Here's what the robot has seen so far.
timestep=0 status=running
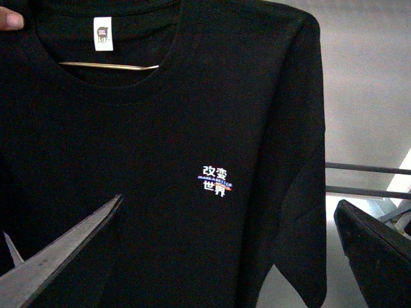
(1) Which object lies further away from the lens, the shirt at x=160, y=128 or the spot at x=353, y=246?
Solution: The shirt at x=160, y=128 is more distant.
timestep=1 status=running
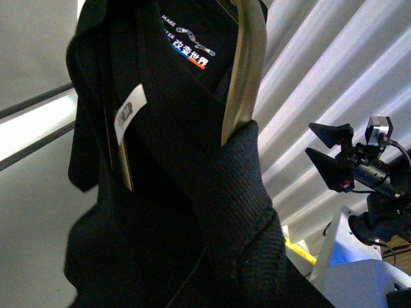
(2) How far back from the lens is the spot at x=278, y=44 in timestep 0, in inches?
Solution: Its depth is about 9.5 inches.
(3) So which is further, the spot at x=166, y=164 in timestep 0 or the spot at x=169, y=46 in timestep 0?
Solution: The spot at x=166, y=164 in timestep 0 lies farther out.
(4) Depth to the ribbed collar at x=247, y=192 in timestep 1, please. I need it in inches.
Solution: That's 2.7 inches.
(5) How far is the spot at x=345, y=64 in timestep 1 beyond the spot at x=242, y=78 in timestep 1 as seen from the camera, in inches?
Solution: The spot at x=345, y=64 in timestep 1 sits 42.6 inches further back.
